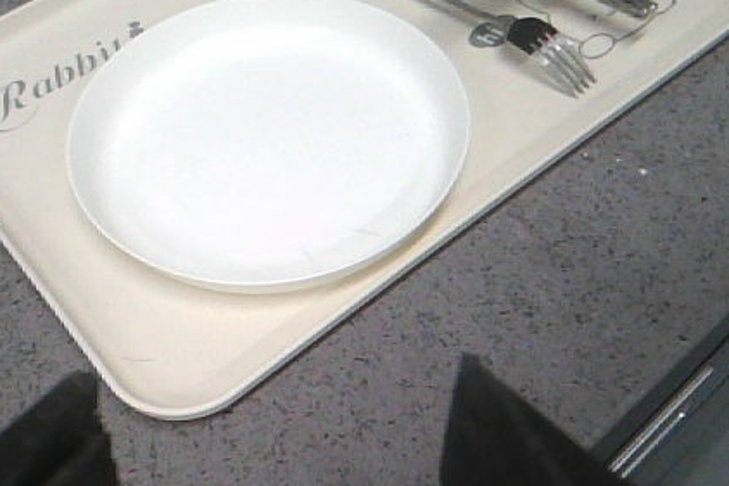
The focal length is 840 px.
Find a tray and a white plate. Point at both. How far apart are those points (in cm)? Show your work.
Tray: at (178, 348), depth ≈ 33.8 cm
White plate: at (272, 139), depth ≈ 40.0 cm
Difference in the image plane ≈ 9.8 cm
Depth difference = 40.0 − 33.8 = 6.2 cm
Straight-line distance = √(difference in the image plane² + depth difference²) = √(9.8² + 6.2²) = 11.6 cm
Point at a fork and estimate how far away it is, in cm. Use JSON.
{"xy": [555, 52], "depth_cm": 41.1}
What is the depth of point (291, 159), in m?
0.390
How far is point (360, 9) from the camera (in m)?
0.427
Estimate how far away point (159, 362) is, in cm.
33.5
